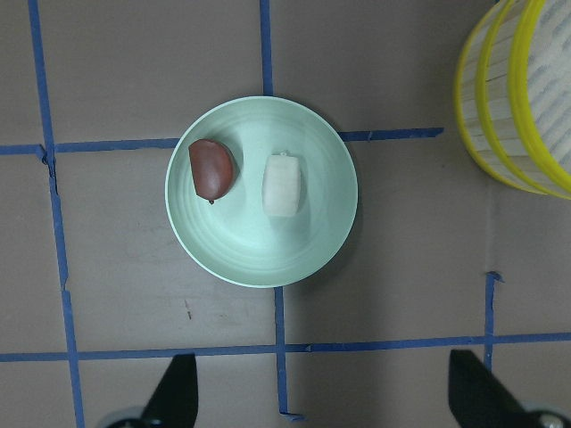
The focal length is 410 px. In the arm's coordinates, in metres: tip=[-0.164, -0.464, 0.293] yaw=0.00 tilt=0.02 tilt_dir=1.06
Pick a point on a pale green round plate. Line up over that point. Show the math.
Pale green round plate: pixel (251, 249)
Spot straight below the gripper: (298, 242)
Error right in the image ≈ -0.052 m
Error up in the image ≈ -0.006 m
Image right, in the arm's axes = (cos(yaw), sin(yaw)) = (cos(0.00), sin(0.00)) = (1.000, 0.000)
Image up, in the arm's axes = (-sin(yaw), cos(yaw)) = (0.000, 1.000)
Move = error right * image right + error up * image up = -0.052 * (1.000, 0.000) + (-0.006) * (0.000, 1.000) = (-0.052, -0.006) m
Target = tip + move = (-0.164, -0.464) + (-0.052, -0.006) = (-0.216, -0.470) m
Distance to move = sqrt((-0.052)^2 + (-0.006)^2) = 0.052 m
Already lined up (within 0.02 m)? 0.052 >= 0.02, so no
